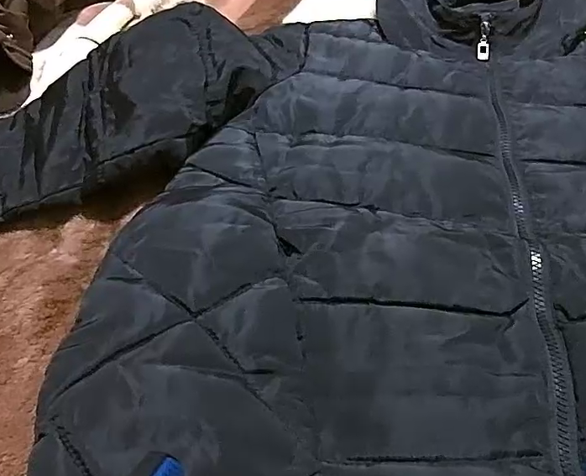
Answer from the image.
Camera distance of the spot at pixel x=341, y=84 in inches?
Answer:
roughly 16.3 in
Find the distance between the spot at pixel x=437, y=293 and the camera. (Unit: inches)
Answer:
roughly 10.5 in
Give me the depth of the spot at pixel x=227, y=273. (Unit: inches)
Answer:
roughly 10.6 in
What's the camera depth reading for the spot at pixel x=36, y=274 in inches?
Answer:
roughly 12.8 in
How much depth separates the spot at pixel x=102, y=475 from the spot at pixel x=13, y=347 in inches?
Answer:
roughly 3.9 in
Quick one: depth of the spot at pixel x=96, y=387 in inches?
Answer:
roughly 8.3 in
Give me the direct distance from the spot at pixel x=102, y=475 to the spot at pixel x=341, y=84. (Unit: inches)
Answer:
roughly 13.4 in
